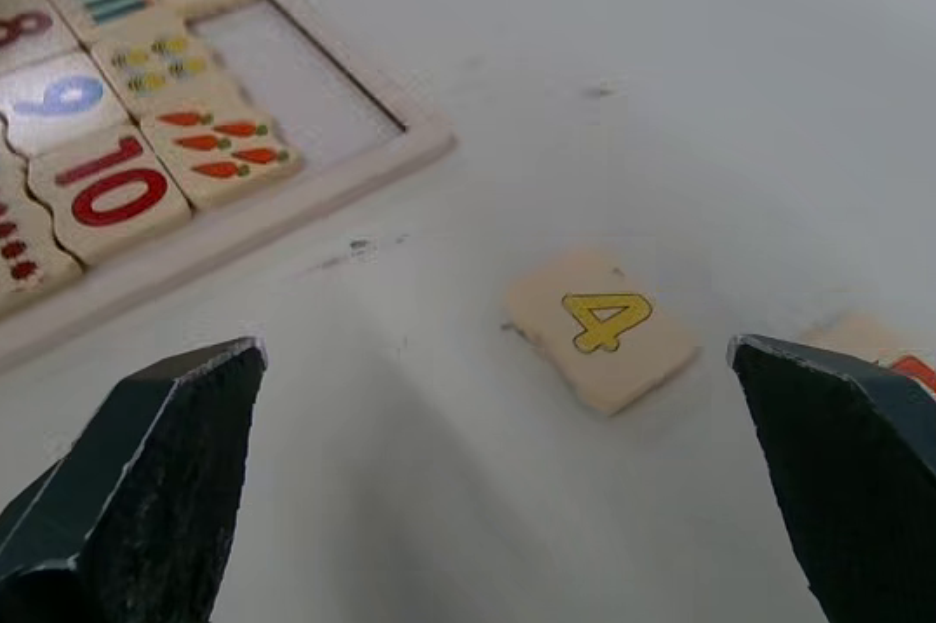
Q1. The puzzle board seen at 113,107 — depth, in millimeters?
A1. About 172 mm from the camera.

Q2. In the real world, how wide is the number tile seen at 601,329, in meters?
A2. Best guess: 0.035 m.

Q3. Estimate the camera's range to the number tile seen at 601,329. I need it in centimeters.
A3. About 14.3 cm from the camera.

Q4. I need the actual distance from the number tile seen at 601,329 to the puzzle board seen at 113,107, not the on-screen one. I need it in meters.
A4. 0.133 m

